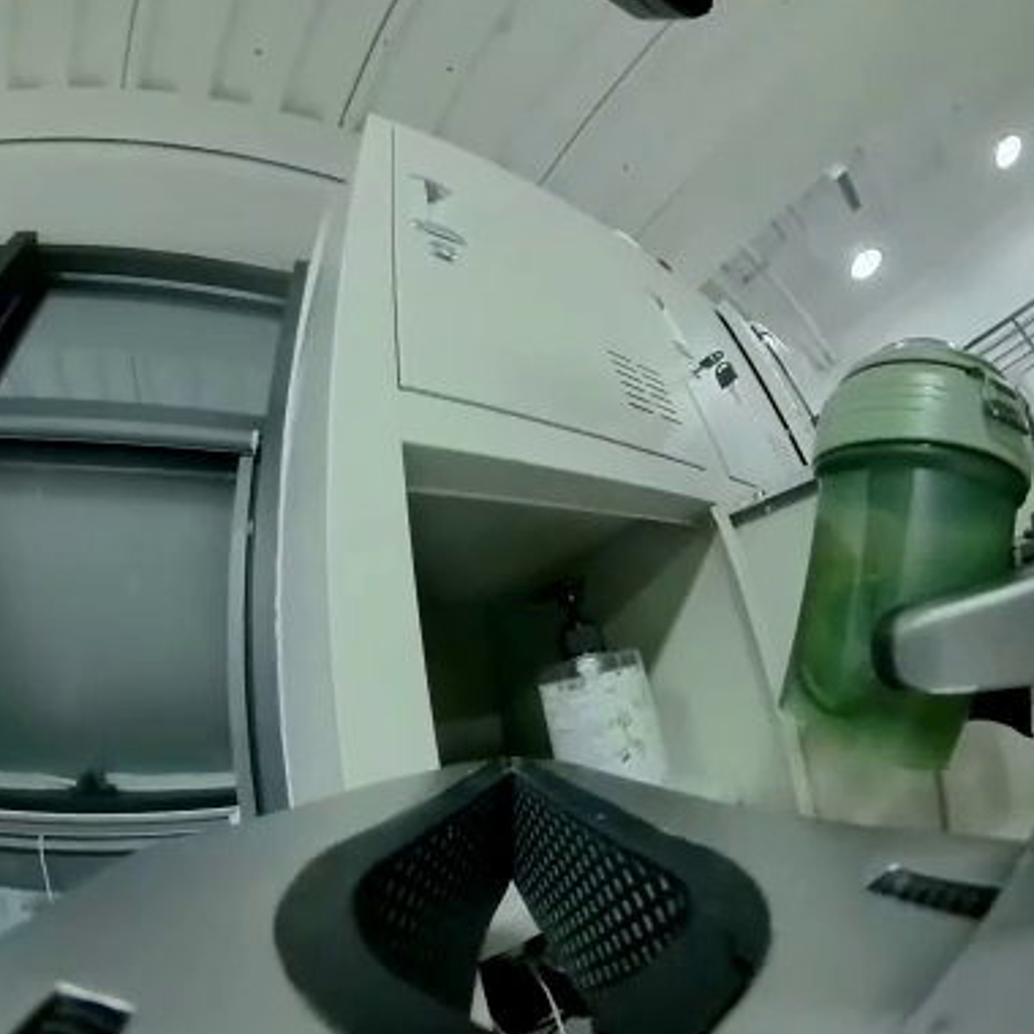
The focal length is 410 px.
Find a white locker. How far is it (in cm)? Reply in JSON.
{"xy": [344, 534], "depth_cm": 13.4}
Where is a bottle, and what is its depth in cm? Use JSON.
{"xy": [602, 711], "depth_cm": 22.8}
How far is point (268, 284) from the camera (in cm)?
104.4
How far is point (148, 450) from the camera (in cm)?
69.6
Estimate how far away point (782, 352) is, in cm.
84.6
